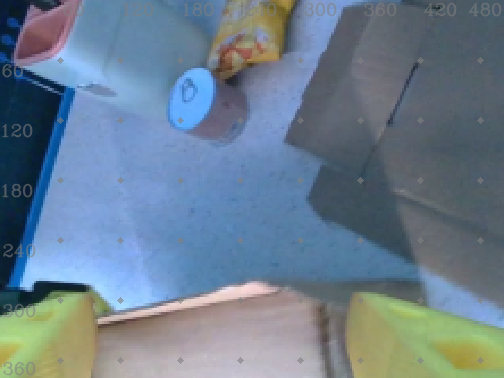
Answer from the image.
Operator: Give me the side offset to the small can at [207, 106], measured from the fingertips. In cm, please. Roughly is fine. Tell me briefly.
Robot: Roughly 1 cm left.
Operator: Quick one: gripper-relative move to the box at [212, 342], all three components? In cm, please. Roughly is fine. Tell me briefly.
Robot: Roughly 0 cm left, 12 cm down and 9 cm forward.
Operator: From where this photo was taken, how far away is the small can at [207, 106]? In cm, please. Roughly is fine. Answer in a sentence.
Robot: I'd estimate 45 cm.
